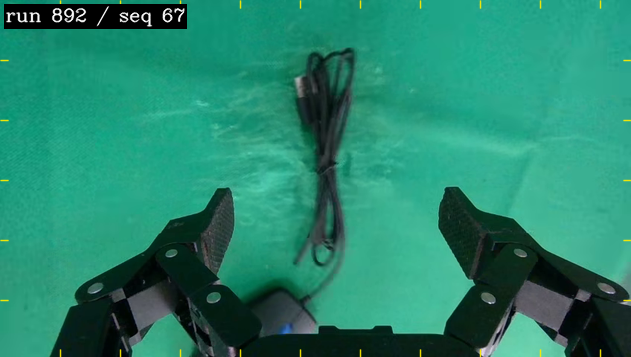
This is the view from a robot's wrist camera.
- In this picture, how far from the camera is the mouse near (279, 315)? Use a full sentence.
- In camera coordinates, the mouse near (279, 315) has a depth of 24.7 cm.
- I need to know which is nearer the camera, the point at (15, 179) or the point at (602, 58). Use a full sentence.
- Of the point at (15, 179) and the point at (602, 58), the lower depth value goes to the point at (15, 179).
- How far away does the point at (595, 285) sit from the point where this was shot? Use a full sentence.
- The camera sees the point at (595, 285) at a depth of 8.8 cm.
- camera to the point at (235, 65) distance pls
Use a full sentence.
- The point at (235, 65) lies at roughly 19.9 cm from the camera.
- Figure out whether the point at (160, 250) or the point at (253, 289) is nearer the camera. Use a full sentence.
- In the depth comparison of the point at (253, 289) and the point at (160, 250), the closer one is the point at (160, 250).
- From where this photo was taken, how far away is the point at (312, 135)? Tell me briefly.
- The depth of the point at (312, 135) is 22.0 cm.
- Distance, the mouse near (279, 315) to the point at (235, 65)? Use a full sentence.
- The mouse near (279, 315) and the point at (235, 65) are 18.2 cm apart.
